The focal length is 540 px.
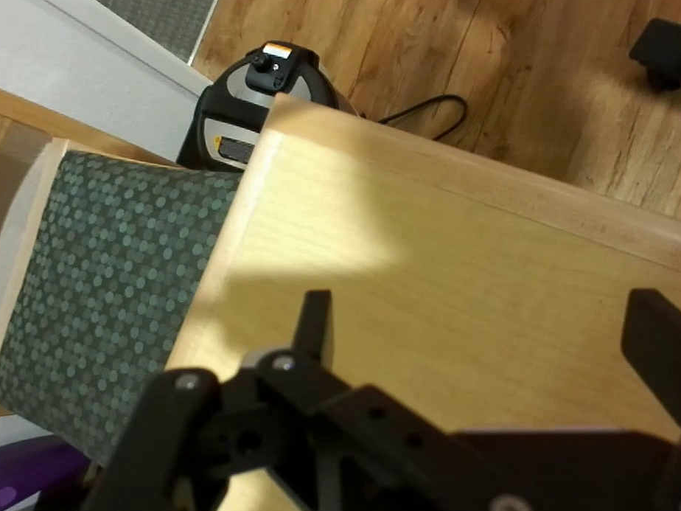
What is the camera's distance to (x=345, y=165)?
0.306 metres

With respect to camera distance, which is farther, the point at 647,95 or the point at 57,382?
the point at 647,95

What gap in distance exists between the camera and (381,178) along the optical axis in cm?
29.7

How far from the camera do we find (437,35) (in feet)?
3.750

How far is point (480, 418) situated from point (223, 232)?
182mm

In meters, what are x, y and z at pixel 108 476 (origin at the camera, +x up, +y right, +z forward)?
(-0.034, -0.035, 0.086)

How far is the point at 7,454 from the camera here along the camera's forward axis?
42.27 inches

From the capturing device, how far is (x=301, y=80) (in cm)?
95.3

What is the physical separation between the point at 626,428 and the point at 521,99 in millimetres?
936

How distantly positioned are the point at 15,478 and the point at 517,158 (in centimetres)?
111.0

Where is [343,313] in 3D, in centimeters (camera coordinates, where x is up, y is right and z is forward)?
(-3.1, 0.2, 29.4)

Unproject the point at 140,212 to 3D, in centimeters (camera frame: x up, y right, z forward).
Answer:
(5.7, -26.4, 74.2)

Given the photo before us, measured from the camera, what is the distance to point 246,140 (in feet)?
3.157

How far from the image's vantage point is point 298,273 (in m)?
0.308

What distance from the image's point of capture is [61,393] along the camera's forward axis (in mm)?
750

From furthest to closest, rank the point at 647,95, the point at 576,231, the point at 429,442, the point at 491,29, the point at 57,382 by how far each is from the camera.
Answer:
the point at 491,29
the point at 647,95
the point at 57,382
the point at 576,231
the point at 429,442

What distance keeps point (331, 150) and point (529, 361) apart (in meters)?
0.157

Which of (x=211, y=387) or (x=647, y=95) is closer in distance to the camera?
(x=211, y=387)

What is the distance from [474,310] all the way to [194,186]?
534 millimetres

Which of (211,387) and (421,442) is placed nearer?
(421,442)

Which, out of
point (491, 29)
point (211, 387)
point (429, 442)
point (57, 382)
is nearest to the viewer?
point (429, 442)

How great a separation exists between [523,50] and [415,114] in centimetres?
25.0

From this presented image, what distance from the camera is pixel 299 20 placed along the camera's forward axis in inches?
50.46
